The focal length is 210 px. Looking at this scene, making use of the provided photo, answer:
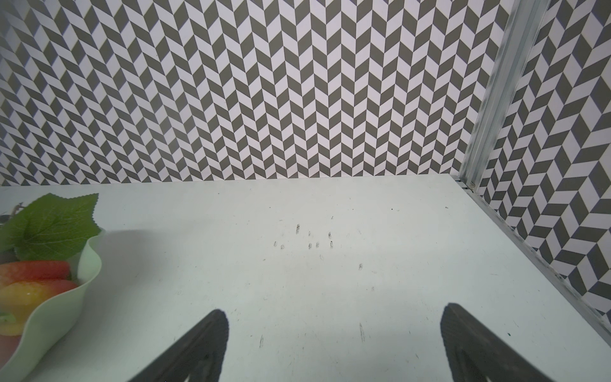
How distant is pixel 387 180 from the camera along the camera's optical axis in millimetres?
450

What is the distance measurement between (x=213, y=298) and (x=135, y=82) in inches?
15.84

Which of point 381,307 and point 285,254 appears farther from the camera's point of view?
point 285,254

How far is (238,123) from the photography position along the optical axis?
1.410 ft

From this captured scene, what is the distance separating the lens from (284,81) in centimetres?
39.3

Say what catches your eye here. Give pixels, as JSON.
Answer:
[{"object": "green leaf", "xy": [52, 225]}]

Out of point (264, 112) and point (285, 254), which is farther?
point (264, 112)

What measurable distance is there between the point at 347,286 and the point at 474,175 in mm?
367

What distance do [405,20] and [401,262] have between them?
35.1 centimetres

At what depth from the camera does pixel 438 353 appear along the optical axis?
186 mm

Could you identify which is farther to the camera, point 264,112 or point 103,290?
point 264,112

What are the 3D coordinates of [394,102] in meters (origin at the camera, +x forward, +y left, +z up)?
(0.402, -0.156, 0.161)

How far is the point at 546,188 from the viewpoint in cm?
30.6

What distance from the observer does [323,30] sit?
355 millimetres

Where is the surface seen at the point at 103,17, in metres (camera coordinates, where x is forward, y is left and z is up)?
(0.350, 0.340, 0.270)

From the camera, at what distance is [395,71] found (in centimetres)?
37.9

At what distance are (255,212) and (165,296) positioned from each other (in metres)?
0.17

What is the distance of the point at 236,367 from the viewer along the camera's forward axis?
18.2 cm
